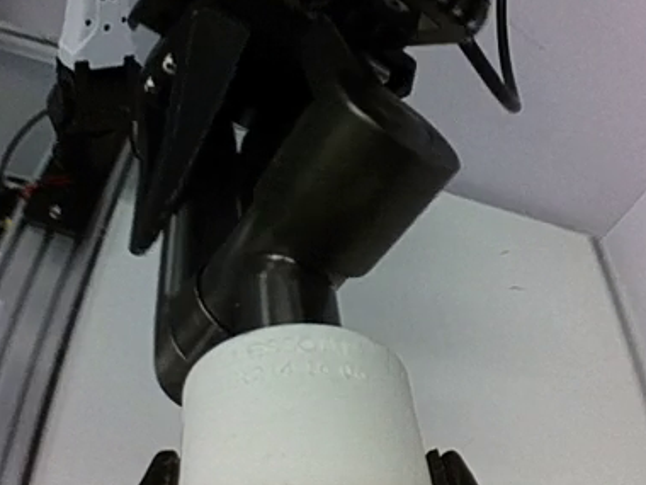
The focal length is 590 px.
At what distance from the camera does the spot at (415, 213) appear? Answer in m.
Roughly 0.111 meters.
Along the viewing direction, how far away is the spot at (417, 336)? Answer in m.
Roughly 0.645 meters.
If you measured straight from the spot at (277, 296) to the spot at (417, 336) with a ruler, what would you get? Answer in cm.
Roughly 55.7 centimeters.
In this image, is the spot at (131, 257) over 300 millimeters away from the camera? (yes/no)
Yes.
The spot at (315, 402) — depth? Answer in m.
Roughly 0.079 meters.
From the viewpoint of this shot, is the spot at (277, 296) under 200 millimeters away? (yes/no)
Yes.
